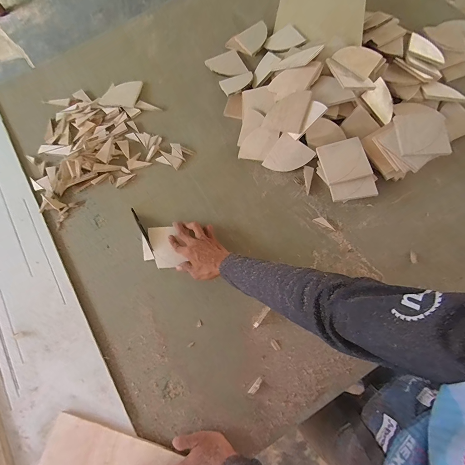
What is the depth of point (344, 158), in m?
0.62
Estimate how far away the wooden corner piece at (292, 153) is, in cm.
67.6
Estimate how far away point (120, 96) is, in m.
0.78
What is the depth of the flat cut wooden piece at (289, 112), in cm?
66.0
